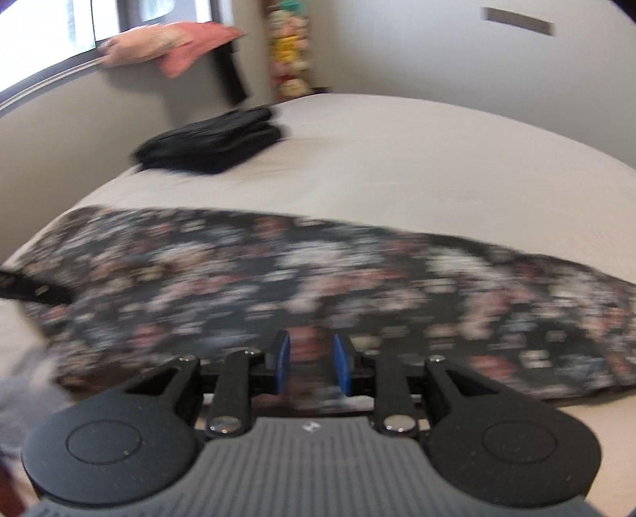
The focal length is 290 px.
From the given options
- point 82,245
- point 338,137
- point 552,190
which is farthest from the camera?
point 338,137

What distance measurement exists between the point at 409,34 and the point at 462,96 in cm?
51.0

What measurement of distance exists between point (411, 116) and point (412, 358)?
2.384ft

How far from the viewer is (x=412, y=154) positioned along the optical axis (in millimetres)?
497

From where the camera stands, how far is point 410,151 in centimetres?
51.0

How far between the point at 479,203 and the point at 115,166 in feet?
4.983

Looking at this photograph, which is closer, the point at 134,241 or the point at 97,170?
the point at 134,241

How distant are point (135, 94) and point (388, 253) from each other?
1.520 m

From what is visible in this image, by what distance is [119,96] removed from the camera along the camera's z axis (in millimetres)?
1044

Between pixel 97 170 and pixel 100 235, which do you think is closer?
pixel 100 235

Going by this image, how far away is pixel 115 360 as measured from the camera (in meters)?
0.192

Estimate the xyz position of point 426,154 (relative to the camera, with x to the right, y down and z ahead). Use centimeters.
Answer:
(20.6, -19.8, 49.6)

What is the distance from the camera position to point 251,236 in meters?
0.323

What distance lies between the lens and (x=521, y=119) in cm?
128.0

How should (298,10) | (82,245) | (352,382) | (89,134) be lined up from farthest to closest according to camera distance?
1. (298,10)
2. (89,134)
3. (82,245)
4. (352,382)

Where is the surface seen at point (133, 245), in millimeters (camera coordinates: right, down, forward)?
(-225, -21, 321)

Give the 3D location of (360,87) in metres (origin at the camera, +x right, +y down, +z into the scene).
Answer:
(0.320, -1.201, 1.780)

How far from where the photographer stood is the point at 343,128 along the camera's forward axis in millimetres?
639

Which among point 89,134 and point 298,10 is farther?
point 298,10

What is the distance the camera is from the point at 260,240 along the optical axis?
0.317 meters

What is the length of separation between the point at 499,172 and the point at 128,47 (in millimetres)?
1490

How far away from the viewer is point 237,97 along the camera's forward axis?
5.393 ft

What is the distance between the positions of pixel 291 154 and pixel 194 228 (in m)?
0.262
